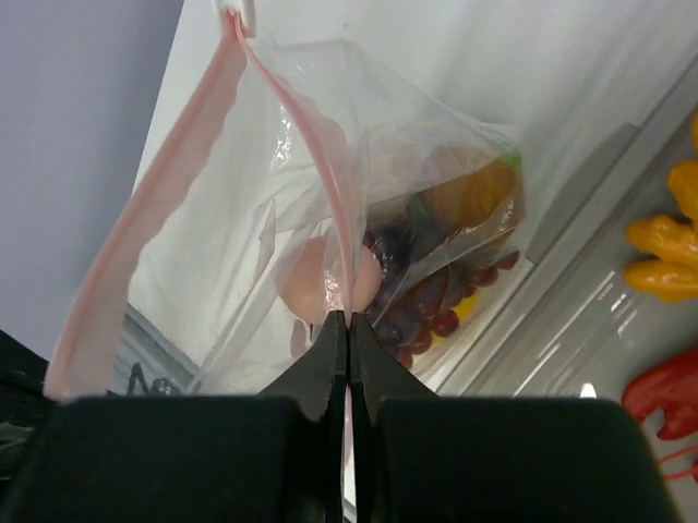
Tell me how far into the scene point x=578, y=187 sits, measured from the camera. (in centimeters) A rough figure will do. 24 cm.
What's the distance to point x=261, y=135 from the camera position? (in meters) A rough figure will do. 0.47 m.
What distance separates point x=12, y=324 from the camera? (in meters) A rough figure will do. 0.60 m.
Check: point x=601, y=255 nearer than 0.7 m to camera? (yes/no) Yes.
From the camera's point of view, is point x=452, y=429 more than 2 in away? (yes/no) No.
